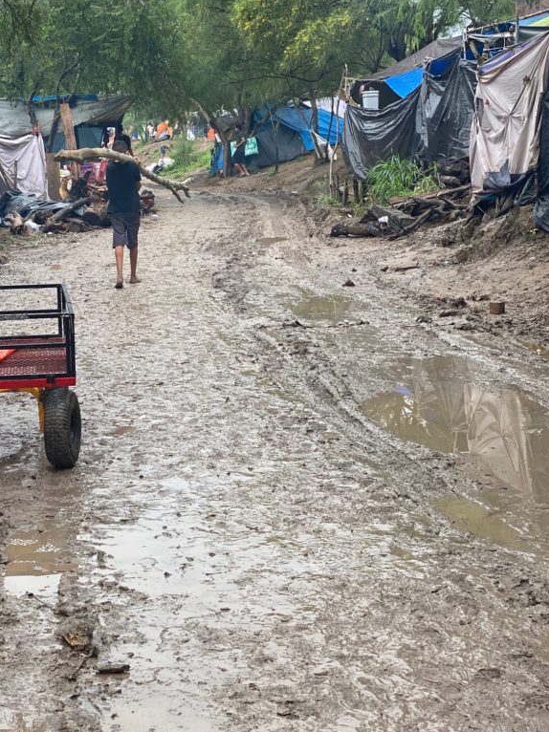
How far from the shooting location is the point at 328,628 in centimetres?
380

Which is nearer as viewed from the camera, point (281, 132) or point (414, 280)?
point (414, 280)

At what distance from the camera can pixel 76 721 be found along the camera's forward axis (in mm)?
3157

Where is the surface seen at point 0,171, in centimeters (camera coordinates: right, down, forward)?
(-774, -550, 2723)

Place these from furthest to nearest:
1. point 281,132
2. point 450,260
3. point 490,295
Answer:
point 281,132
point 450,260
point 490,295

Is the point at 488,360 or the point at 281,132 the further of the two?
the point at 281,132

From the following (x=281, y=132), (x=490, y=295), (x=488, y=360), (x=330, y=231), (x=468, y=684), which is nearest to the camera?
(x=468, y=684)

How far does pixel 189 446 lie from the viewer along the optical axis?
20.6 feet

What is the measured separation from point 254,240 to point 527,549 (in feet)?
47.8

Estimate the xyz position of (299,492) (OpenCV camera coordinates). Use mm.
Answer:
(138, 695, 5386)

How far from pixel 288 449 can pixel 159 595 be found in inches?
84.5

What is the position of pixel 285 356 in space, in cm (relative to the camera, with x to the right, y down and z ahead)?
(10, -8, 874)

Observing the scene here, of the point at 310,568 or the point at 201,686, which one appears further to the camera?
the point at 310,568

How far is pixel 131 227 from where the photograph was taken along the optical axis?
12835 millimetres

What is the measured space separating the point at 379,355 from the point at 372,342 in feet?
1.81

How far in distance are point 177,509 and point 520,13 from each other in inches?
606

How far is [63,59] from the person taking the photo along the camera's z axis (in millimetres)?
31339

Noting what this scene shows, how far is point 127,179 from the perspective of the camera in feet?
40.8

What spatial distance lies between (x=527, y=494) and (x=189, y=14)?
32.4 metres

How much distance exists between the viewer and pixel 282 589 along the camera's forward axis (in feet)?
13.7

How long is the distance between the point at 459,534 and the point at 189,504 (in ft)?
4.73

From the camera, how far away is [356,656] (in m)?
3.57

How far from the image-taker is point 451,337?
9323 millimetres
